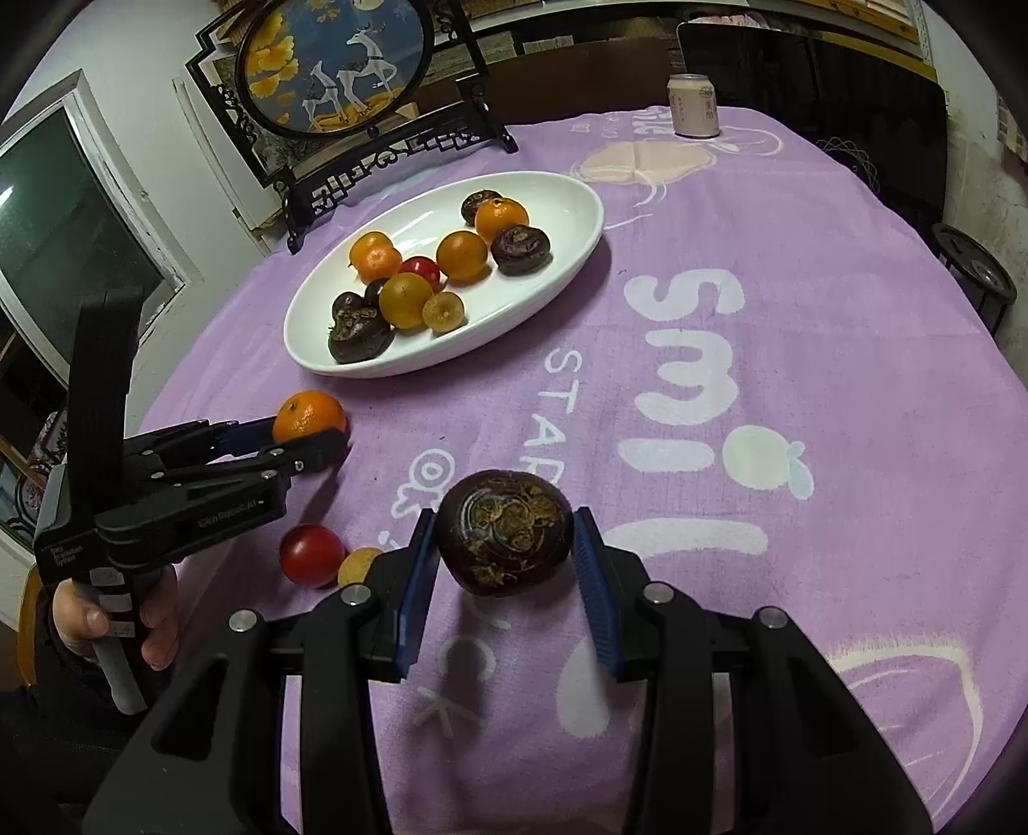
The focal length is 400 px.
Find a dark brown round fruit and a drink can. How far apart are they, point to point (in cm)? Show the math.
Dark brown round fruit: at (504, 541), depth: about 10.7 cm
Drink can: at (692, 106), depth: about 34.4 cm
Difference across the image: about 49.2 cm
Depth difference = 34.4 - 10.7 = 23.7 cm
Distance = sqrt(difference across the image^2 + depth difference^2) = sqrt(49.2^2 + 23.7^2) = 54.6 cm
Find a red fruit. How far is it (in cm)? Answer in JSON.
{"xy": [312, 556], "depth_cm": 15.4}
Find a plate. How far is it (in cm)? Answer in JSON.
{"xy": [551, 257], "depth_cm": 25.7}
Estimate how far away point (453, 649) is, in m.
0.134
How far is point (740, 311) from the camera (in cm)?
18.8
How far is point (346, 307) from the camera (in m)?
0.240
